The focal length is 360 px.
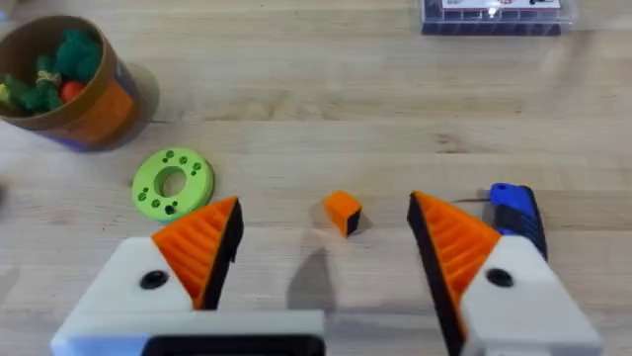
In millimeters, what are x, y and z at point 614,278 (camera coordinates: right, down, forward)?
(310, 111, 380)

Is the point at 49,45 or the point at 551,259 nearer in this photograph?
the point at 551,259

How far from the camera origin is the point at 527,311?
10.5 centimetres

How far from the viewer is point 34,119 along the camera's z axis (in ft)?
1.188

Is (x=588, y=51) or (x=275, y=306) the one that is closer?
(x=275, y=306)

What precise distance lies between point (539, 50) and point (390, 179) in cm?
27.9

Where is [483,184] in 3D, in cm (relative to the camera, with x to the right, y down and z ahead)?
(19.1, 1.3, 42.2)

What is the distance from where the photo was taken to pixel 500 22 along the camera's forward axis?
0.472 metres

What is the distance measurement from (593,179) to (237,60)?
1.536ft

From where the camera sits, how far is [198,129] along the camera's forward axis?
1.514 feet

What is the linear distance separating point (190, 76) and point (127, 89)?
8.2cm

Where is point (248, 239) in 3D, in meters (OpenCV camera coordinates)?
(-0.081, 0.075, 0.408)

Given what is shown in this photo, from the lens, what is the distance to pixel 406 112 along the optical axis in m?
0.460

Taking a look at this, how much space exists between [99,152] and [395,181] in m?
0.369

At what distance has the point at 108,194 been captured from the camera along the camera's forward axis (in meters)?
0.434

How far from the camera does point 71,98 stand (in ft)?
1.328

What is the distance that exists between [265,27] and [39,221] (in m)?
0.377

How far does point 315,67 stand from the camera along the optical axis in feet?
1.606

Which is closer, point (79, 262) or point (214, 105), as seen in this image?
point (79, 262)

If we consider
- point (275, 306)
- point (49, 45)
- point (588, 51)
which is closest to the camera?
point (275, 306)

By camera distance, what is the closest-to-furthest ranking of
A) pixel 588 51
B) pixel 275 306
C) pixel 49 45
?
pixel 275 306, pixel 49 45, pixel 588 51

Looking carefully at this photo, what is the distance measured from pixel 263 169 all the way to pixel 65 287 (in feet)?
0.824

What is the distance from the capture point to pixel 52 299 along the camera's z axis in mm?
393
